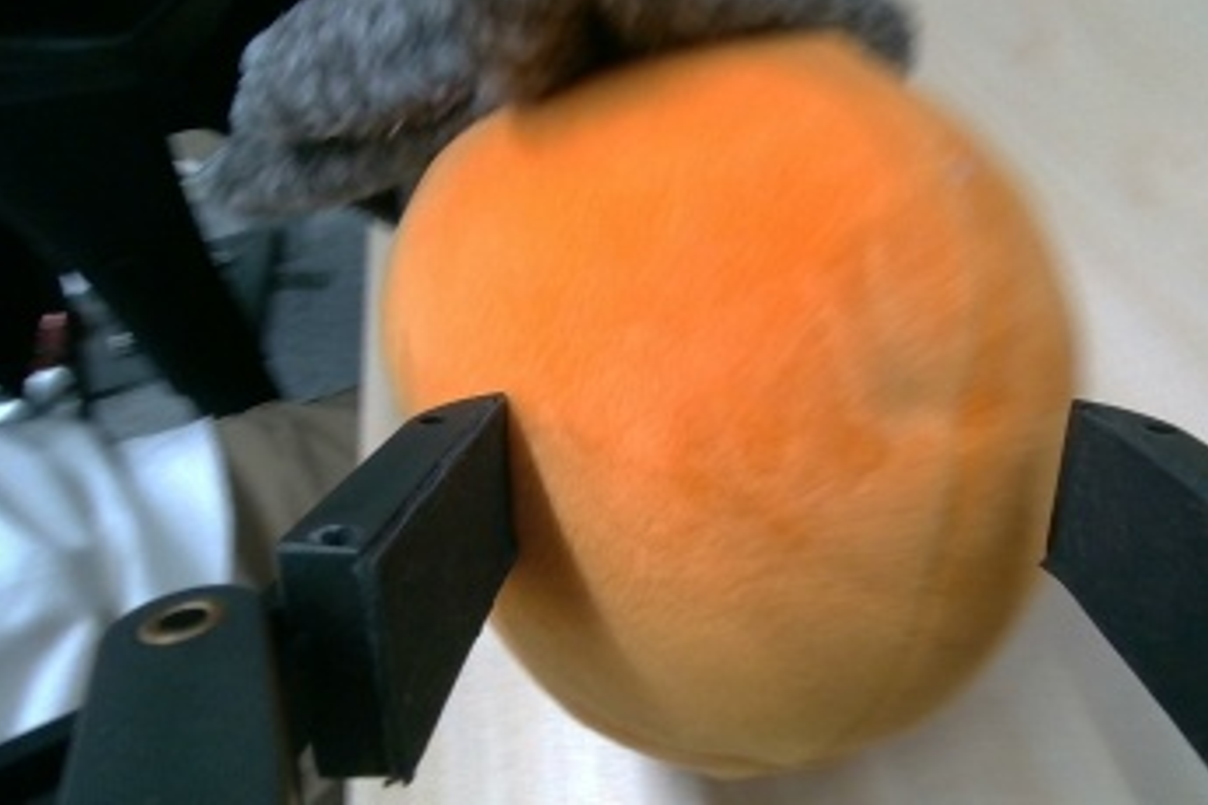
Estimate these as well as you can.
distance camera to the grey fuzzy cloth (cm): 13.9
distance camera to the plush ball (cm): 10.2
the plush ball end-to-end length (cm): 10.7
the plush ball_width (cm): 7.2
